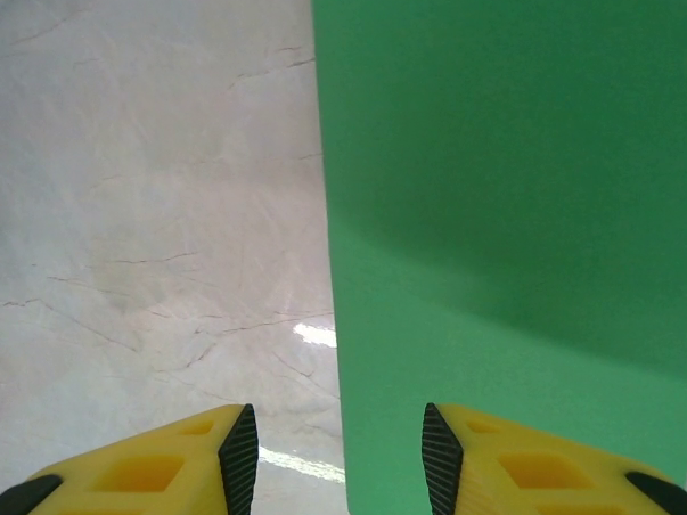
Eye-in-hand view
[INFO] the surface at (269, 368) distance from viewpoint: 0.173 m
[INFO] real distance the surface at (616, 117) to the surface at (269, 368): 0.138 m
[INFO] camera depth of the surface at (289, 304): 0.161 m
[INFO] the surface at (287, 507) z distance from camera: 0.193 m
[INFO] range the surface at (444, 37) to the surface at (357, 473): 0.154 m
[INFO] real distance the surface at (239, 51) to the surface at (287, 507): 0.182 m
